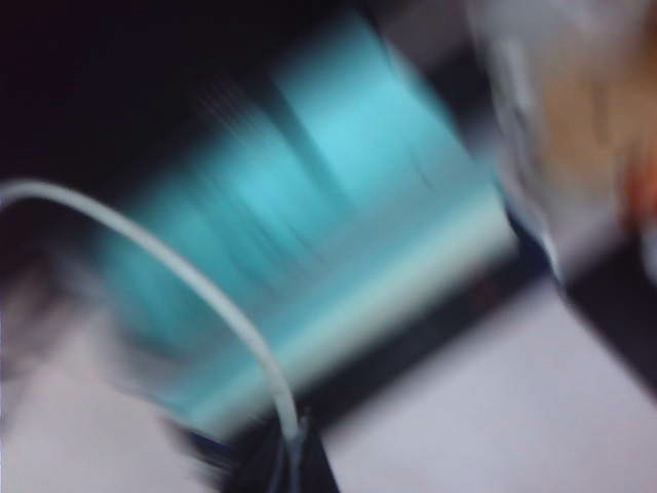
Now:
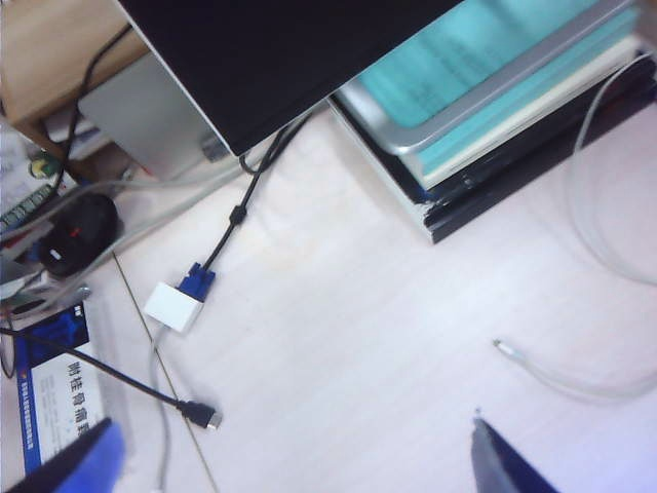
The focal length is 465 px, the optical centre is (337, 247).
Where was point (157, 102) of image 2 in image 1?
out of view
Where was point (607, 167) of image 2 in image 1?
[492, 386]
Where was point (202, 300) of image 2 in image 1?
out of view
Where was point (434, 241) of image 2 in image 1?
out of view
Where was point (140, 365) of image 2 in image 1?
out of view
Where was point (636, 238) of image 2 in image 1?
out of view
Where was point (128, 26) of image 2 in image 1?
out of view
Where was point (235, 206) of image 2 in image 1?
out of view
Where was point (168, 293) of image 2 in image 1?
out of view
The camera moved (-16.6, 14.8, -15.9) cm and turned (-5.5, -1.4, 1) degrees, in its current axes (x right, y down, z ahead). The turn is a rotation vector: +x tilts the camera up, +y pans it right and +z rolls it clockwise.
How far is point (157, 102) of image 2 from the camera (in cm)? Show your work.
In image 1: out of view, so can't triangulate
Depth ≈ 50.7 cm
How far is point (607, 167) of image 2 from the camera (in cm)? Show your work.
In image 1: (492, 386)
Lens distortion: small
With the camera's turn undone = (492, 386) rotated by (5.5, 1.4, -1) degrees = (503, 337)
Parallax in y = 337 - 167 = 170 px
Pixels from centre = 337 - 247 = 90 px
Depth = (focal length · move down - pixels from centre · move ahead) / parallax = (465 · 14.8 - 90 · (-15.9)) / 170 = (6882 - (-1431)) / 170 = 8313 / 170 = 48.9 cm
